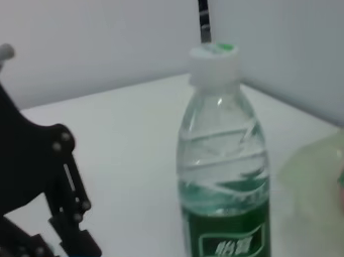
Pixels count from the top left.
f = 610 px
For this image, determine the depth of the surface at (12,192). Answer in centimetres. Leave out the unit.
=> 32.0
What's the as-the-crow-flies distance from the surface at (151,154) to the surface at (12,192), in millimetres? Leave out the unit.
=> 365
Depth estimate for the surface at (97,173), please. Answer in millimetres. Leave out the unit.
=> 645
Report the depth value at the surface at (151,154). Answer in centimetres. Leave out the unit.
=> 68.0
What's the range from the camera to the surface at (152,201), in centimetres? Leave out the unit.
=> 57.6
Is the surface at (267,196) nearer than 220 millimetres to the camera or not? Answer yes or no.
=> no
